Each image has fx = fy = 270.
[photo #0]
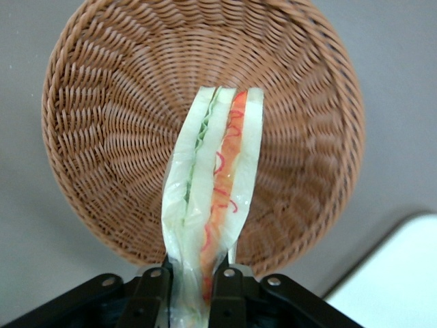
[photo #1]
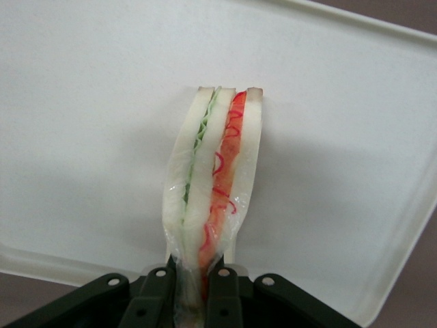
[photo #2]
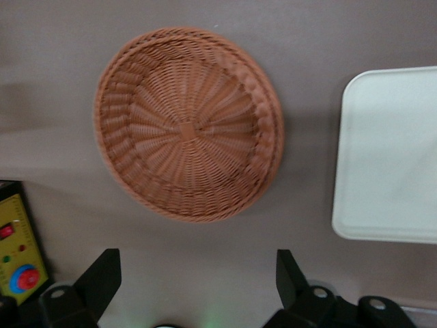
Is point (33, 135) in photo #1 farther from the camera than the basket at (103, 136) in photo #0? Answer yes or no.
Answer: no
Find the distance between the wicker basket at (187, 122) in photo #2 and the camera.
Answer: 0.429 metres
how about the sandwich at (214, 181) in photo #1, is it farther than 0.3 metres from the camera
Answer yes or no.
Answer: no
